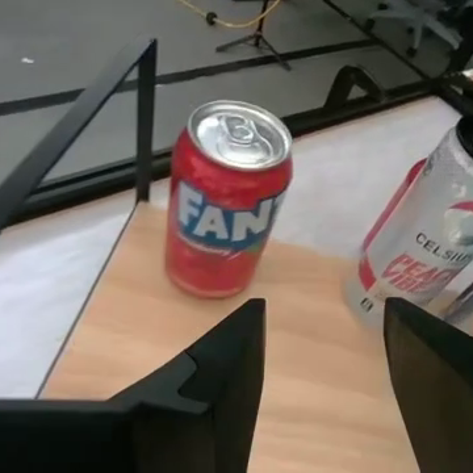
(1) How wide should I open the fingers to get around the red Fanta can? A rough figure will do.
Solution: 6 cm
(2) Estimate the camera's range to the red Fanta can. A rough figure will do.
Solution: 21 cm
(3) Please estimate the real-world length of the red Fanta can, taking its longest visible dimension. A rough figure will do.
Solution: 12 cm
